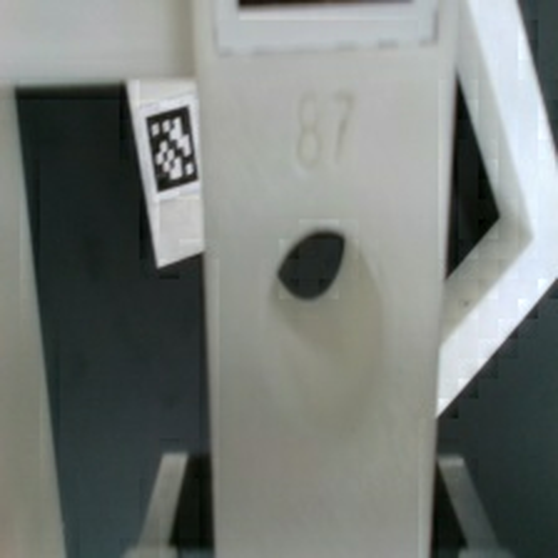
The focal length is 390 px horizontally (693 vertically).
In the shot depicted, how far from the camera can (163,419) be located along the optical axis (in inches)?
9.46

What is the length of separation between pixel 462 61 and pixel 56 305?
9.30 inches

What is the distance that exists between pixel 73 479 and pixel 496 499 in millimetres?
278

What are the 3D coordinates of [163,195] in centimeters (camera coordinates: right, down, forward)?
(-5.8, -2.2, 19.1)

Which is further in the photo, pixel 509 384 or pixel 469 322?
pixel 509 384

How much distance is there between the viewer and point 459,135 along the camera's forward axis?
226mm

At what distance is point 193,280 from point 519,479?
0.233 meters

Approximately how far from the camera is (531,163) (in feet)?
0.665

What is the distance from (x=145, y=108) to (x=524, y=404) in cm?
25.4

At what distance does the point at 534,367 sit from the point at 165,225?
0.770 ft

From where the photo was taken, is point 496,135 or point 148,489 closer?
point 496,135

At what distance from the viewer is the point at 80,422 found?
0.772 feet

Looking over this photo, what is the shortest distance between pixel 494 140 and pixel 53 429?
0.874 ft

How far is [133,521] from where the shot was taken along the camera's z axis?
249mm

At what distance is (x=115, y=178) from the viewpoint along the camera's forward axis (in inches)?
8.41

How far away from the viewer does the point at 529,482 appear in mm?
273

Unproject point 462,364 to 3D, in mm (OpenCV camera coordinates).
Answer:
(98, 28, 217)

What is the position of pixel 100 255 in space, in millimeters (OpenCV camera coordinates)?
(-101, -6, 220)

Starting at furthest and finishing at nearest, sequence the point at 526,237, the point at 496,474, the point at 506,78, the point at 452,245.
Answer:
the point at 496,474, the point at 452,245, the point at 526,237, the point at 506,78

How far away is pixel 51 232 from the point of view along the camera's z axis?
0.215 metres

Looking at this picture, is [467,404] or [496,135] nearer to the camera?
[496,135]

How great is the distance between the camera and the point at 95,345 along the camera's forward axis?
228 millimetres

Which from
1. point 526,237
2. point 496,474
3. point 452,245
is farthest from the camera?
point 496,474
